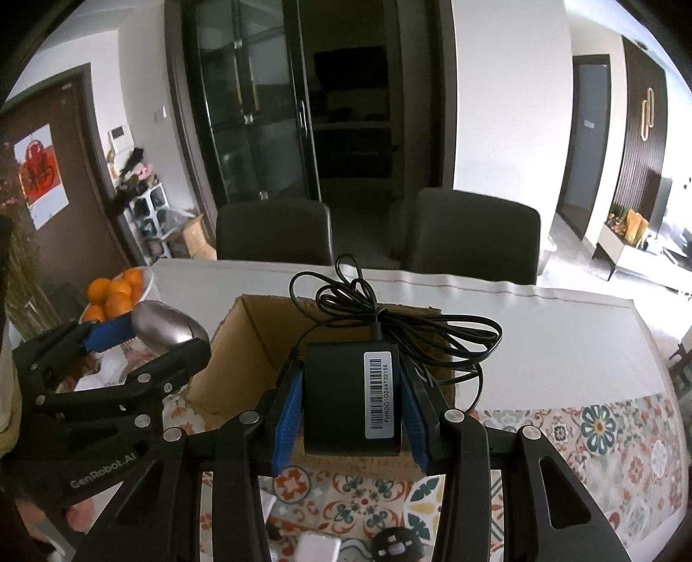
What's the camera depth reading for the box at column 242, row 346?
31.2 cm

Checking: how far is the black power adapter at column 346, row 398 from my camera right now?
10.4 cm

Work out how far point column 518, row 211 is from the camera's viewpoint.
57.3 cm

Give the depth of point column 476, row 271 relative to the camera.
65.9 cm

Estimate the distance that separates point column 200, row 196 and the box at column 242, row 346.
162.8 cm

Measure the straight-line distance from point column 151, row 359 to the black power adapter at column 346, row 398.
44.7 cm

